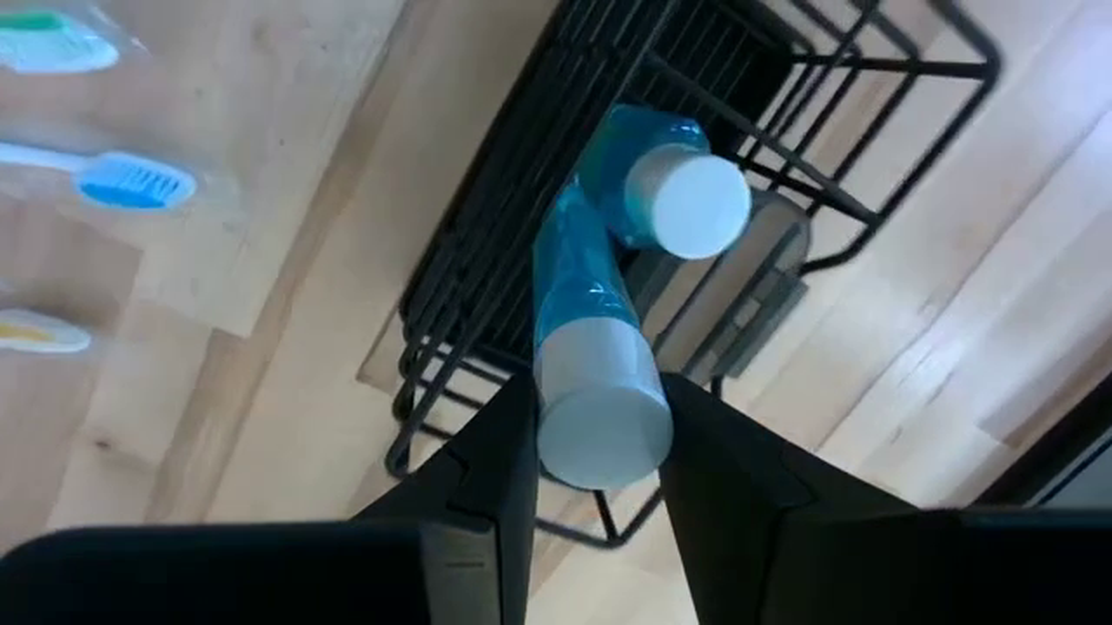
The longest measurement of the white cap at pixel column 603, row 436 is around 3.0 cm.
